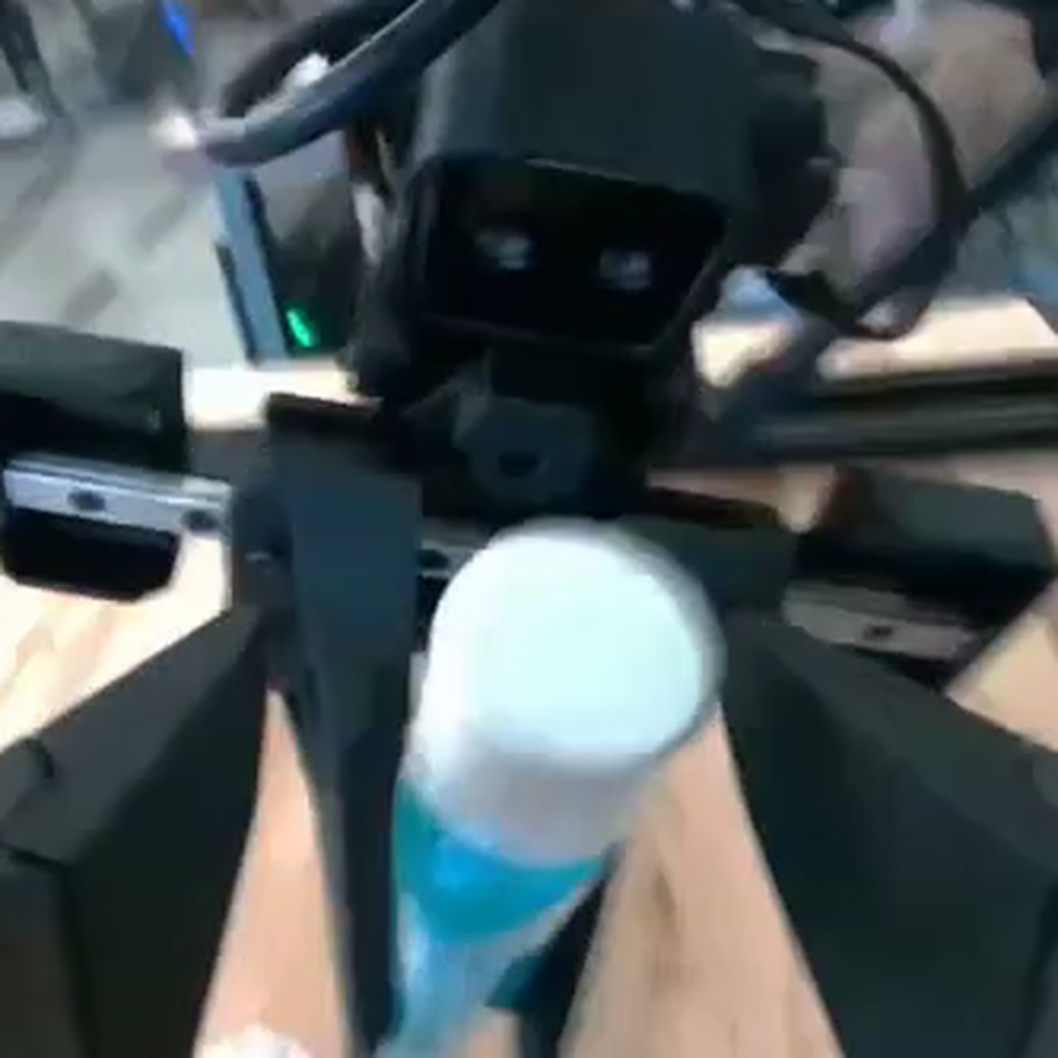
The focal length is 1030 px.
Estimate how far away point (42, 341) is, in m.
0.171
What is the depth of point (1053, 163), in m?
0.472
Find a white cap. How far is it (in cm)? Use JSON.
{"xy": [567, 671], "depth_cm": 8.3}
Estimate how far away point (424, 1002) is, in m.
0.126
